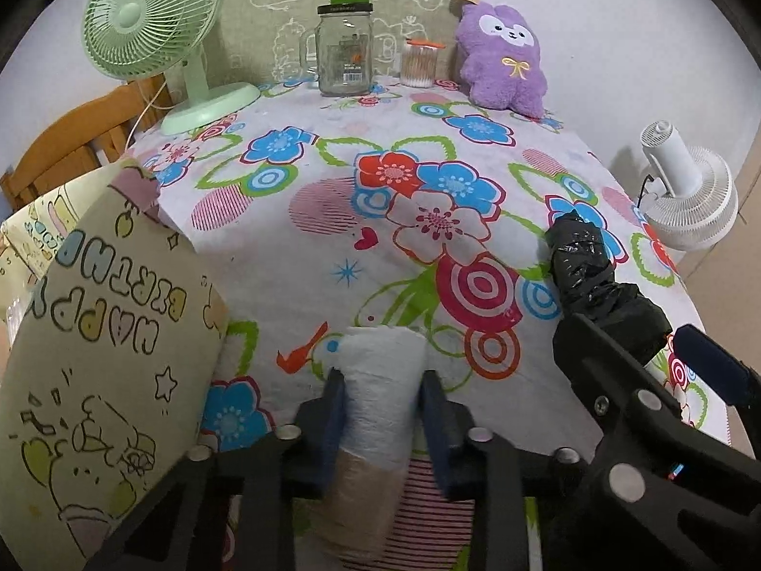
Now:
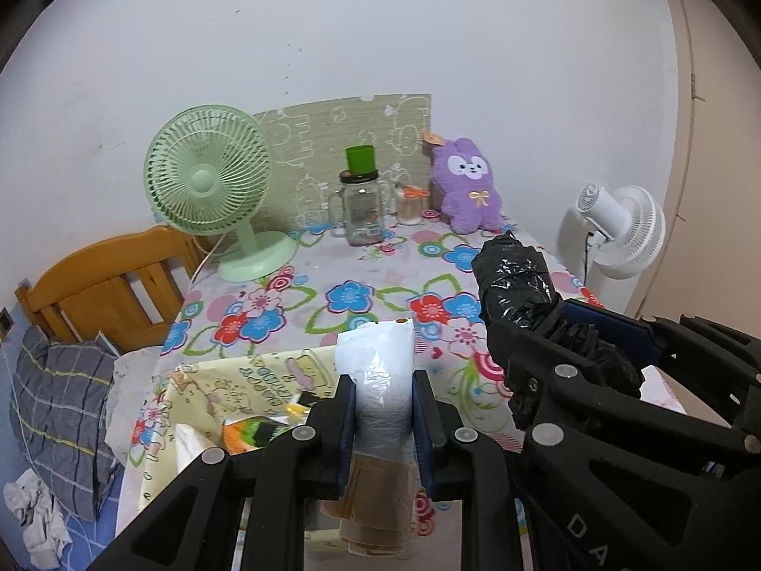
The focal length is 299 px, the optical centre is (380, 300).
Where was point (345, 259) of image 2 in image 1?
[305, 107]
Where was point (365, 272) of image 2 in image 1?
[320, 120]
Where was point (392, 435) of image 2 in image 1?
moved
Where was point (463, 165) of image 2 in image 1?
[499, 27]
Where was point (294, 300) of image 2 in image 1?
[210, 149]
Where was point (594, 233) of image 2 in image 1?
[655, 179]
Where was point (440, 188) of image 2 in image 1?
[463, 48]
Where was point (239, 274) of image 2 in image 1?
[177, 126]
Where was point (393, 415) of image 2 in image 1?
moved
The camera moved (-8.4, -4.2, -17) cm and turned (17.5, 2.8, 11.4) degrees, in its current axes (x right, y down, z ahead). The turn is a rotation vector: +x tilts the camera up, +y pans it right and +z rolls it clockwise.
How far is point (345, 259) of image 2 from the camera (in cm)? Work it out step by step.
Match in image 1: (305, 107)
Lens distortion: too large to triangulate
Estimated depth ≈ 52.9 cm
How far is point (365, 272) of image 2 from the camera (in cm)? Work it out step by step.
Match in image 1: (320, 120)
Lens distortion: too large to triangulate
Estimated depth ≈ 49.0 cm
